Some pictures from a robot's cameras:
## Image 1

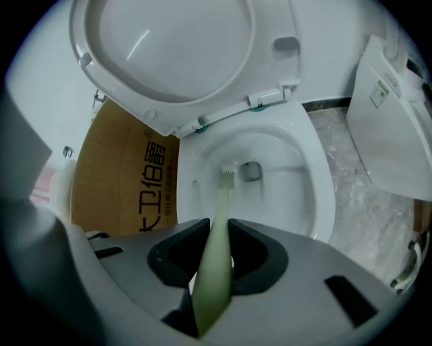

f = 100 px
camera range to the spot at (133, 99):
15.4 centimeters
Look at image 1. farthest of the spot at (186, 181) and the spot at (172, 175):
the spot at (172, 175)
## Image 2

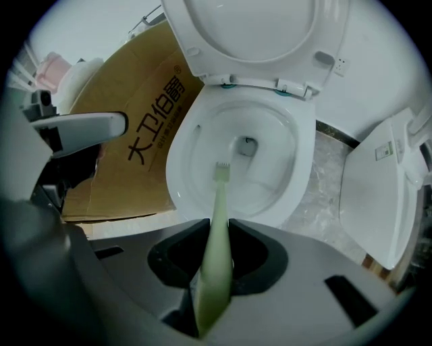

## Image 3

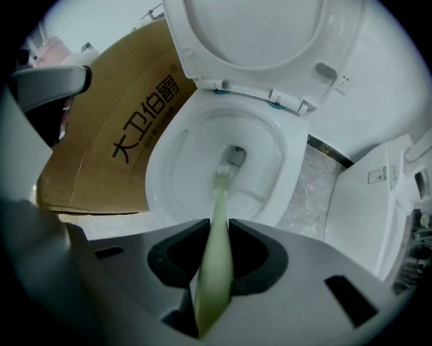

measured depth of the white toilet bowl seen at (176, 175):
31.7 centimeters
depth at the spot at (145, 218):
71.1 centimeters
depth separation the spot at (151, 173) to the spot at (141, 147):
7.3 centimeters
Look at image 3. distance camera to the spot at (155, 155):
25.7 centimeters
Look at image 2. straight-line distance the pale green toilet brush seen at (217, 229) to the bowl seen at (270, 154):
32.1 centimeters
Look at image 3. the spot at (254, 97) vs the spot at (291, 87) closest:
the spot at (291, 87)
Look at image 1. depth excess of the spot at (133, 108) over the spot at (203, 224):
8.0 centimeters
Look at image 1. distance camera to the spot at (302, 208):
19.1 centimeters
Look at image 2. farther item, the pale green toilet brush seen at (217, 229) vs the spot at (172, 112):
the spot at (172, 112)
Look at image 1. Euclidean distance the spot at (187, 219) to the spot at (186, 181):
10.3 centimeters
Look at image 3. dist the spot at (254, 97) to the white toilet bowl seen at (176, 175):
32.9 centimeters
